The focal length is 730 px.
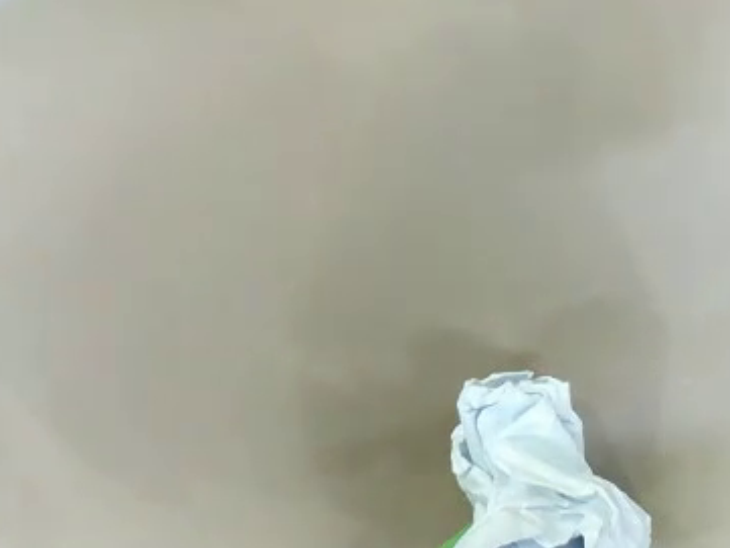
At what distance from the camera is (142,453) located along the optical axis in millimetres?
149

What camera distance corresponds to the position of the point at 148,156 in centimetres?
13.1

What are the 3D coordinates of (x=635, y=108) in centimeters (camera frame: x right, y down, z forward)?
(4.6, -2.9, 11.8)

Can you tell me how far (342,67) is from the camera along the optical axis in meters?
0.123

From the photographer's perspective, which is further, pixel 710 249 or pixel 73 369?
pixel 73 369

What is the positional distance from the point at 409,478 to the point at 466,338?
32 mm

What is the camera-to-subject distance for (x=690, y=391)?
13.1 centimetres

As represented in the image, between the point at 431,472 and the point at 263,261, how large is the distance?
5.3cm

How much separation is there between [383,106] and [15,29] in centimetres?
7.4

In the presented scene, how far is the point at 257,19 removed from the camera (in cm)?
12.2

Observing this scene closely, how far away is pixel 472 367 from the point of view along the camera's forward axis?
0.443 feet

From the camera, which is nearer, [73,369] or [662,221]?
[662,221]

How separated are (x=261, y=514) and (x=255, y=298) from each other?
0.048 meters

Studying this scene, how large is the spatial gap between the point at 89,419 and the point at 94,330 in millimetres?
21

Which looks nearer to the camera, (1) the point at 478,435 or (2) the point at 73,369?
(1) the point at 478,435

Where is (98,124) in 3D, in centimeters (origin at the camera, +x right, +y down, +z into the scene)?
(-5.0, -2.8, 13.0)

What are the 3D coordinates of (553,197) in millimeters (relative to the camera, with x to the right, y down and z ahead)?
(32, -14, 125)

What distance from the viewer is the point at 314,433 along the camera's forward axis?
143 millimetres

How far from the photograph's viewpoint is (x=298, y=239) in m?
0.132

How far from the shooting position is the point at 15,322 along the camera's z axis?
0.144 metres

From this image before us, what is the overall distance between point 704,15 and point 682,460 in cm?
8.7
